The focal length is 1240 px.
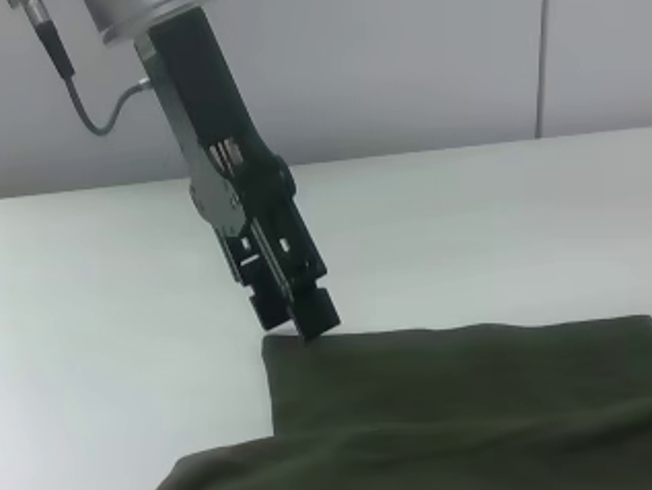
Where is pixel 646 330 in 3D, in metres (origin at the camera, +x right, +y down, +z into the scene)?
(0.151, 0.041, 0.603)

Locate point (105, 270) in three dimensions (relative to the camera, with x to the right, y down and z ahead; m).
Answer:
(-0.126, 0.015, 0.706)

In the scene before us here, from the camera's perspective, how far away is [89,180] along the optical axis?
868 millimetres

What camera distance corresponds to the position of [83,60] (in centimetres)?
83.3

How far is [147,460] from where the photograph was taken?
52.4cm

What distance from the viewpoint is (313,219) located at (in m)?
0.756

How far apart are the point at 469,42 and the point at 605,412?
0.405 metres

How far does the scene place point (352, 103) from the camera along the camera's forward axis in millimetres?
872

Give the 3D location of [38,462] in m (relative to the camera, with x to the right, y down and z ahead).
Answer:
(-0.124, 0.093, 0.527)

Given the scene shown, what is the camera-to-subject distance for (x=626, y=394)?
547 mm

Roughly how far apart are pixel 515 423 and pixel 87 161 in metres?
0.442

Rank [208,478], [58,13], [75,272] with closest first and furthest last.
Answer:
[208,478]
[75,272]
[58,13]

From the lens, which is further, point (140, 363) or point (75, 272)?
point (75, 272)

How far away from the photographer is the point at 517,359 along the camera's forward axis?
579 mm

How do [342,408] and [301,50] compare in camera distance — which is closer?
[342,408]

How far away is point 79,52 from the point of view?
0.831 meters

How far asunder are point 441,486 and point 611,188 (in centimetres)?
35.2

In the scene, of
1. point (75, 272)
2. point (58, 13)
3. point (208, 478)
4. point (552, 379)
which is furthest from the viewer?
point (58, 13)

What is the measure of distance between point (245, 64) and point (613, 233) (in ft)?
0.916

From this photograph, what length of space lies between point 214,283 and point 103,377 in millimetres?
111

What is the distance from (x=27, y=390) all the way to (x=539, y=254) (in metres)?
0.288

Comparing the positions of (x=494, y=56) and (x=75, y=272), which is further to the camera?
(x=494, y=56)

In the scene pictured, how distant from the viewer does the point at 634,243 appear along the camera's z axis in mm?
700
